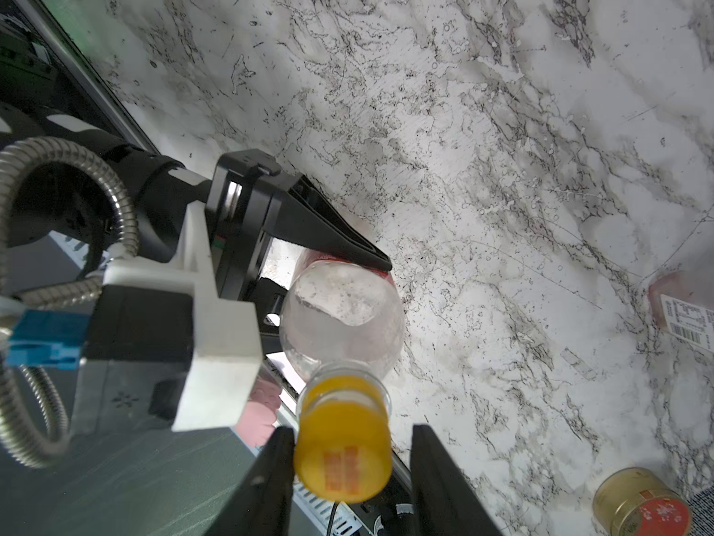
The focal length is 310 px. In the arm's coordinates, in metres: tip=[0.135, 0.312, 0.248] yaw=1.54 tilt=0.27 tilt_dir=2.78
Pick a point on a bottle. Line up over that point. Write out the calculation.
Bottle: pixel (709, 304)
Going straight down, the gripper lands at: (338, 272)
Offset right in the image ≈ 0.354 m
Offset up in the image ≈ -0.018 m
Image right, in the arm's axes = (cos(yaw), sin(yaw)) = (cos(1.54), sin(1.54)) = (0.031, 1.000)
Image up, in the arm's axes = (-sin(yaw), cos(yaw)) = (-1.000, 0.031)
Move = offset right × image right + offset up × image up = 0.354 × (0.031, 1.000) + (-0.018) × (-1.000, 0.031) = (0.029, 0.353) m
New position = tip + move = (0.135, 0.312) + (0.029, 0.353) = (0.164, 0.665) m
Length of the move = √(0.029² + 0.353²) = 0.354 m
Lined up to begin with (within 0.02 m)? 0.354 ≥ 0.02, so no
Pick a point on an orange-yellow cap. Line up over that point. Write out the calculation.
Orange-yellow cap: pixel (342, 450)
Going straight down, the gripper lands at: (338, 272)
Offset right in the image ≈ -0.005 m
Offset up in the image ≈ 0.011 m (measured in the arm's xy plane; from this camera angle, the point appears below the landing spot)
Image right, in the arm's axes = (cos(yaw), sin(yaw)) = (cos(1.54), sin(1.54)) = (0.031, 1.000)
Image up, in the arm's axes = (-sin(yaw), cos(yaw)) = (-1.000, 0.031)
Move = offset right × image right + offset up × image up = -0.005 × (0.031, 1.000) + 0.011 × (-1.000, 0.031) = (-0.011, -0.005) m
New position = tip + move = (0.135, 0.312) + (-0.011, -0.005) = (0.124, 0.307) m
Length of the move = √((-0.011)² + (-0.005)²) = 0.012 m
Lined up to begin with (within 0.02 m)? 0.012 < 0.02, so yes
